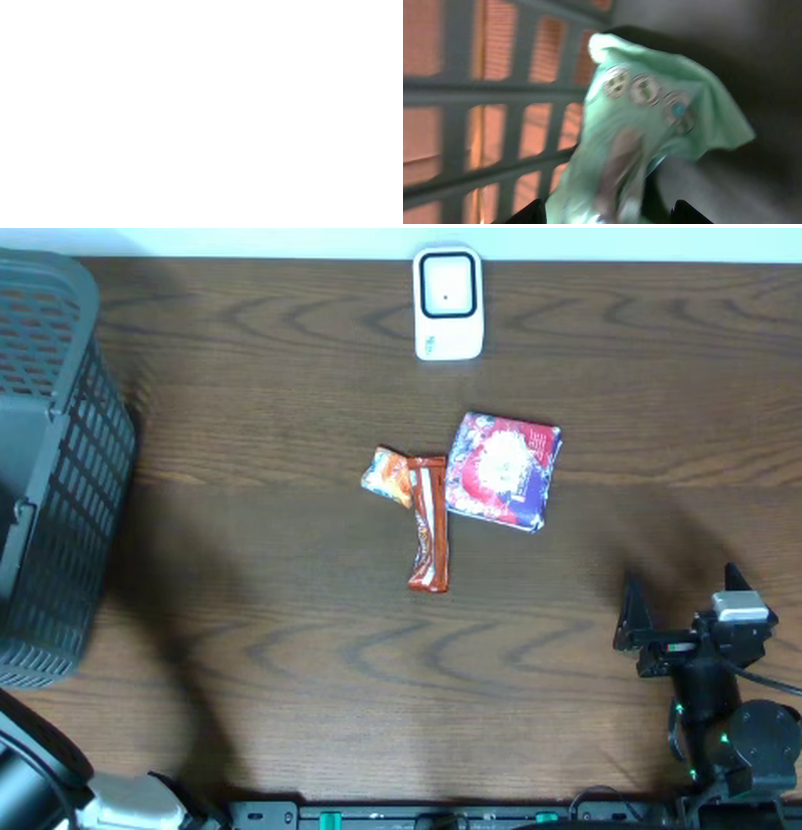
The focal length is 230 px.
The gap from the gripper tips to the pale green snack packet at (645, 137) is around 1.4 inches.
